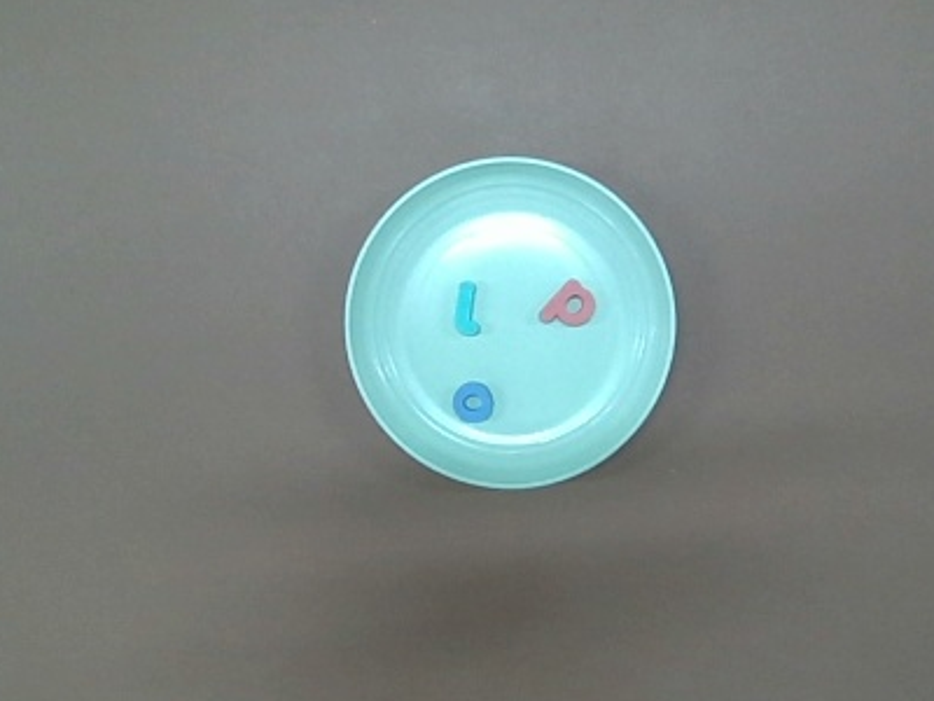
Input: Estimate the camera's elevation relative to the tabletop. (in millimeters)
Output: 566
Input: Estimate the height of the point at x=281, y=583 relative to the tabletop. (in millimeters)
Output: 0
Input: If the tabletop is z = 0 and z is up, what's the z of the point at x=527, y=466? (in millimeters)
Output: 18
